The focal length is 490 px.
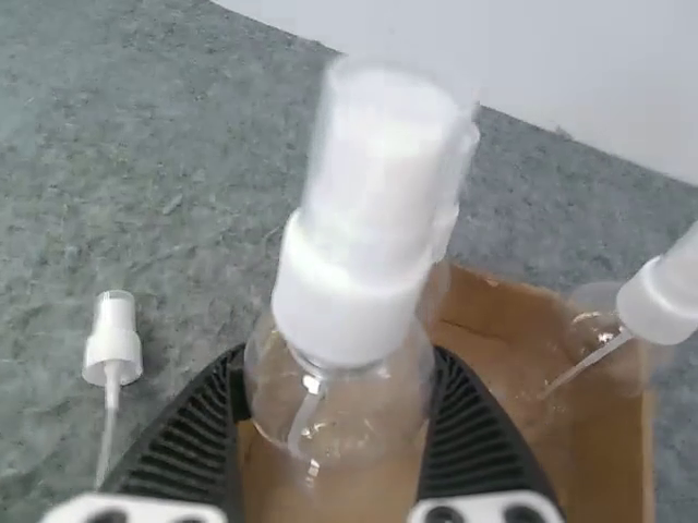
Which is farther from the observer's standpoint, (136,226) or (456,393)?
(136,226)

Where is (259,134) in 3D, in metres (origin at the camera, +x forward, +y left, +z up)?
(0.370, 0.064, 0.093)

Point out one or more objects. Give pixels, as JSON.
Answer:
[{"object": "clear bottle", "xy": [333, 397]}]

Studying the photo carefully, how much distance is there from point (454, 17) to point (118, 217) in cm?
28.4

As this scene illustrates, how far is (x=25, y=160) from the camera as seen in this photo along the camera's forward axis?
0.338 m

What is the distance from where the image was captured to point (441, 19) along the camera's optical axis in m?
0.384

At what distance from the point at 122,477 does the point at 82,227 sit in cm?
27.2

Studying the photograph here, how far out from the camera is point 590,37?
1.156 ft

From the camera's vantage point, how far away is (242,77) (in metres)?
0.394

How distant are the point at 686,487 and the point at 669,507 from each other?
0.017 meters

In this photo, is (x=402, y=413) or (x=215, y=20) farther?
(x=215, y=20)

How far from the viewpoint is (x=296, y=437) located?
0.114m

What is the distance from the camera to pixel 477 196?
376mm

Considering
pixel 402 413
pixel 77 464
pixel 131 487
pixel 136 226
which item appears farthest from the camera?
pixel 136 226

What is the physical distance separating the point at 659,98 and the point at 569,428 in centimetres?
25.5

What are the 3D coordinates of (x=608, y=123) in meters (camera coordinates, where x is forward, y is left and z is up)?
(0.397, -0.210, 0.108)

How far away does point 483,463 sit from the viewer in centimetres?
8.6

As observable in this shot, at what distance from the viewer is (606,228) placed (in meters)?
0.370
